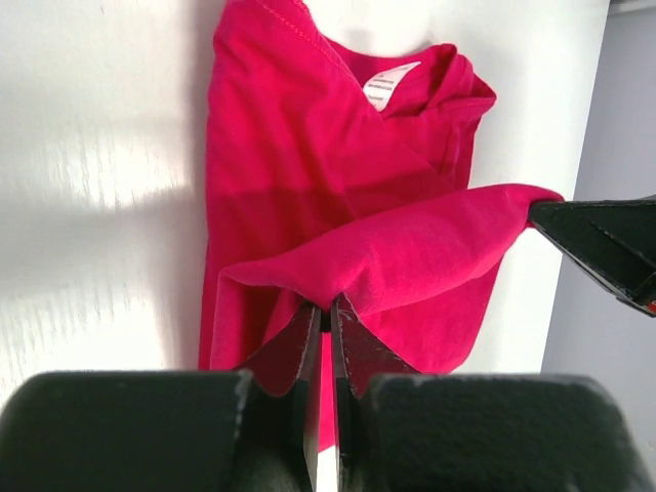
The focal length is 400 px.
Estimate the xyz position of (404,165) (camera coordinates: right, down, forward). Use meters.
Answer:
(0.053, -0.062, 0.288)

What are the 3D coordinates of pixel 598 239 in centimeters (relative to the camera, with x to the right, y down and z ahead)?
(17.6, -0.9, 26.2)

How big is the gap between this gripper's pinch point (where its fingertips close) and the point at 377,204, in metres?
0.14

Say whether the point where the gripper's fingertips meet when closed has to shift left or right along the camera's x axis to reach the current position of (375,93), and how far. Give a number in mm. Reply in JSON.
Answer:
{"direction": "right", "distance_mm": 31}

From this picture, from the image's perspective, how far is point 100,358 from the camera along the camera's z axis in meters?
0.16

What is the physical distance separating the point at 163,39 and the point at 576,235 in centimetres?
26.5

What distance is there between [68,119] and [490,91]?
0.34 meters

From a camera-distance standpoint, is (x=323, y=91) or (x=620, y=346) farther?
(x=620, y=346)

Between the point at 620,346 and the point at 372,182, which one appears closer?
the point at 372,182

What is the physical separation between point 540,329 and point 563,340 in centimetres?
13.3

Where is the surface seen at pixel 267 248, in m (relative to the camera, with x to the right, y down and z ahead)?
(-0.036, -0.002, 0.226)

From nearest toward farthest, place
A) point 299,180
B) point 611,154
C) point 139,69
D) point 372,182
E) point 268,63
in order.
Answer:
point 139,69 → point 268,63 → point 299,180 → point 372,182 → point 611,154

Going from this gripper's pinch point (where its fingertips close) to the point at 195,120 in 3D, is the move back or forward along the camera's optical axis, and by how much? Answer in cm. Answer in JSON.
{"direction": "forward", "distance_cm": 2.9}

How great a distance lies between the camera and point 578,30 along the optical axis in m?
0.46

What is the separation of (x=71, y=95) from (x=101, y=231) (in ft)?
0.15

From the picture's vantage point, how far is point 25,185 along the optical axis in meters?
0.13

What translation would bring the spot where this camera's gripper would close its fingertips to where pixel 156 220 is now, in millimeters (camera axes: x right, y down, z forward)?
(-70, -30, 15)

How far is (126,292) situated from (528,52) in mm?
399

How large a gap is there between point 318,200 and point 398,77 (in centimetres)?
10.6

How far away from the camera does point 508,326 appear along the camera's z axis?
0.51 m

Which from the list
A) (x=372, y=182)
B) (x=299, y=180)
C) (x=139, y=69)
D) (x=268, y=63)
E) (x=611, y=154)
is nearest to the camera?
(x=139, y=69)

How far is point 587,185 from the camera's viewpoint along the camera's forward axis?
63.9 cm

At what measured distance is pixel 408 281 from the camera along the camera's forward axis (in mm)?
192

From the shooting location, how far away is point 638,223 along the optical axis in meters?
0.25

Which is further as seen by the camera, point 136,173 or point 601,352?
point 601,352

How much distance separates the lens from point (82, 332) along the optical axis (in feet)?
0.50

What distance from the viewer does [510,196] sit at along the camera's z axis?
268mm
